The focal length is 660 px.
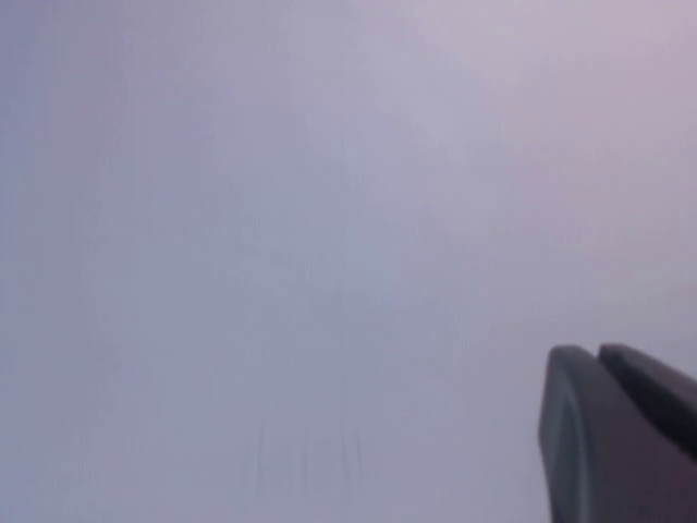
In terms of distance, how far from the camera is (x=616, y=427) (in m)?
0.09
